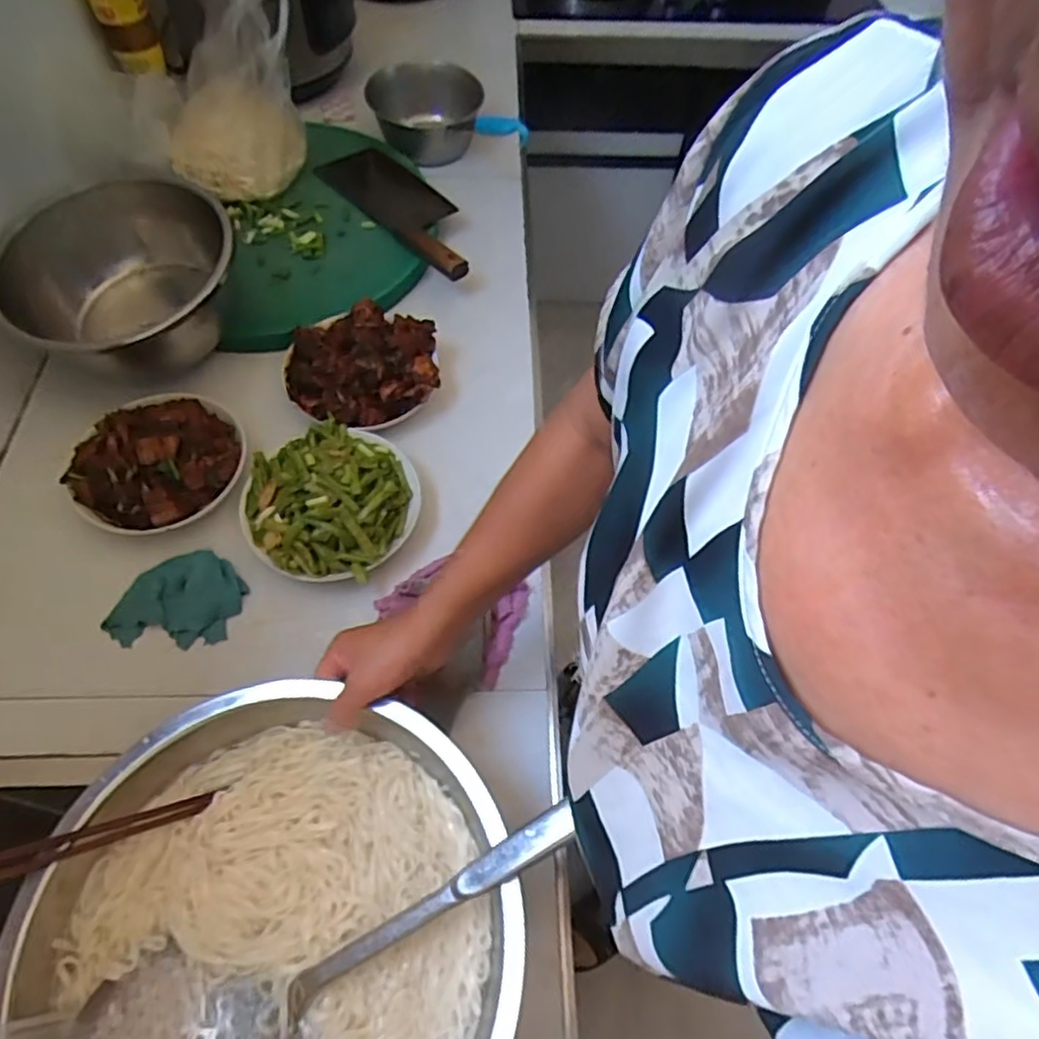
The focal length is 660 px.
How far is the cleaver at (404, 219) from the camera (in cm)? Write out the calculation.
Edge pixels: (324, 163), (467, 274)
Physical size ≈ 25.8 cm
Size in the image = sqrt((467 - 324)^2 + (274 - 163)^2) = 181 px
Distance from the camera = focal length * physical size / size in the image = 660 * 25.8 / 181 = 94.1 cm
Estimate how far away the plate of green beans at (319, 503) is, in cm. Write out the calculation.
Edge pixels: (238, 505), (422, 505)
Physical size ≈ 18.8 cm
Size in the image = 422 - 238 = 184 px
Distance from the camera = focal length * physical size / size in the image = 660 * 18.8 / 184 = 67.4 cm
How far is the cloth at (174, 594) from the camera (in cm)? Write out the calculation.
Edge pixels: (110, 611), (242, 610)
Physical size ≈ 13.1 cm
Size in the image = sqrt((242 - 110)^2 + (611 - 610)^2) = 132 px
Distance from the camera = focal length * physical size / size in the image = 660 * 13.1 / 132 = 65.5 cm
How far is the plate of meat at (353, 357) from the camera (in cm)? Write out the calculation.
Edge pixels: (283, 370), (438, 370)
Physical size ≈ 17.7 cm
Size in the image = 438 - 283 = 155 px
Distance from the camera = focal length * physical size / size in the image = 660 * 17.7 / 155 = 75.4 cm
